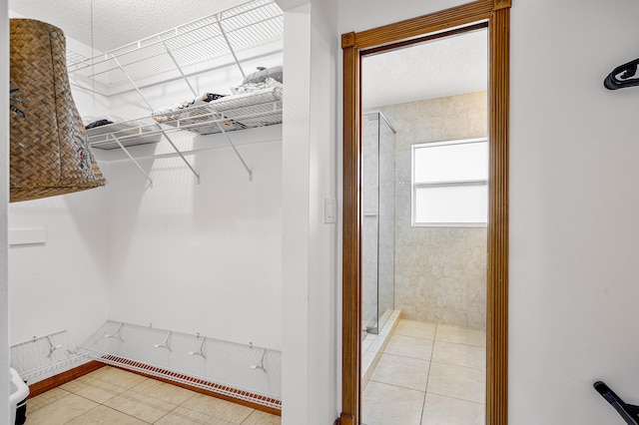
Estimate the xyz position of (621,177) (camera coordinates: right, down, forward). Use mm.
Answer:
(1092, -128, 1120)

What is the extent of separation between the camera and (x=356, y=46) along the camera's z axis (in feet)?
5.12

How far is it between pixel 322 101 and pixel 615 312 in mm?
1409

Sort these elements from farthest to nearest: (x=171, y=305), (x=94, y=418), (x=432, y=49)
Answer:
(x=171, y=305) > (x=94, y=418) > (x=432, y=49)

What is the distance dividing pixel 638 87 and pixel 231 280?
2146 millimetres

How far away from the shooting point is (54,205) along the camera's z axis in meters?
2.18

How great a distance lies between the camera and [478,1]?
1329 mm

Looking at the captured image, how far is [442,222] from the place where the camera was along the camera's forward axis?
1.52m

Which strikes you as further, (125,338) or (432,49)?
(125,338)

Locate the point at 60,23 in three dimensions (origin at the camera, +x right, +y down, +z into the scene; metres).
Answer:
(-1.72, -1.25, 2.05)

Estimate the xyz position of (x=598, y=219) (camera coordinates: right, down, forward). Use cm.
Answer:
(103, 3, 115)

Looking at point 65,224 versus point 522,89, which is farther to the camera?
point 65,224

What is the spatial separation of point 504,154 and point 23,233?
2816 mm

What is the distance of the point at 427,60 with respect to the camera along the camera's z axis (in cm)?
152

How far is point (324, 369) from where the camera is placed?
1.45 metres

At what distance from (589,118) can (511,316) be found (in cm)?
82

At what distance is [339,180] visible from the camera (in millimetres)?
1600

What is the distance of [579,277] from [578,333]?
210 mm

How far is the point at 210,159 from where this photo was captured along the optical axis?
2117mm

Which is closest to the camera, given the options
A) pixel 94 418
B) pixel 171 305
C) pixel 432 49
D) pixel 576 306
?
pixel 576 306

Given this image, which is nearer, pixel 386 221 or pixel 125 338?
pixel 386 221

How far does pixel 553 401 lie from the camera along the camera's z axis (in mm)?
1195

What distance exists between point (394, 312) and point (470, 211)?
2.14 ft
